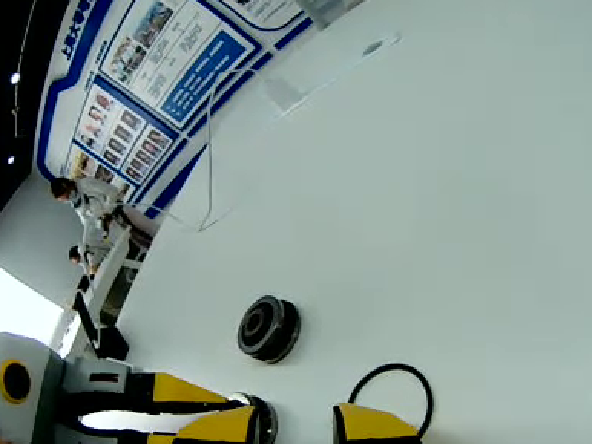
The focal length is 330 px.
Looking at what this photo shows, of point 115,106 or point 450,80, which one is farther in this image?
point 115,106

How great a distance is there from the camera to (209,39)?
6.695 feet

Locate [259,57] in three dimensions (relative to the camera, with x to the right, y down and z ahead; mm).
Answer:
(-256, -1197, 2127)

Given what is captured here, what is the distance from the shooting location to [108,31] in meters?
1.97

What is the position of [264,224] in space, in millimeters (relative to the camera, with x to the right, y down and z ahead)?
(-31, 2, 322)

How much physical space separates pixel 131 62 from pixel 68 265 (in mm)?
2776

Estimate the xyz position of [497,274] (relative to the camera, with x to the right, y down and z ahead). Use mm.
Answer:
(87, 21, 120)

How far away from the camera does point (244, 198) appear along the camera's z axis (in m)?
0.42

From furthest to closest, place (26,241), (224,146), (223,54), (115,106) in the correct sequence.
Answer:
(26,241) → (115,106) → (223,54) → (224,146)

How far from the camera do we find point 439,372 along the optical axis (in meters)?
0.11

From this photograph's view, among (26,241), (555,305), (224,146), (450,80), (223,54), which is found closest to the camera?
(555,305)

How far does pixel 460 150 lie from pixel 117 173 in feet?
12.25

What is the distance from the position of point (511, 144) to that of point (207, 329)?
281 mm

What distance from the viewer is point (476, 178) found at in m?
0.16

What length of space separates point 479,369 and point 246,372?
0.15m

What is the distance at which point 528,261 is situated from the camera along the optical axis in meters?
0.11

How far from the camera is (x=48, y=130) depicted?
2860mm

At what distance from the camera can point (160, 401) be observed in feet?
0.51

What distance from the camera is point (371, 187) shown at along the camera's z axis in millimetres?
227

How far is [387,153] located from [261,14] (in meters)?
2.14

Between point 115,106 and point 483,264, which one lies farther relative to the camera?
point 115,106

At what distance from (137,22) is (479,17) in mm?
2533

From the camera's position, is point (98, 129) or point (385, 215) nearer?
point (385, 215)
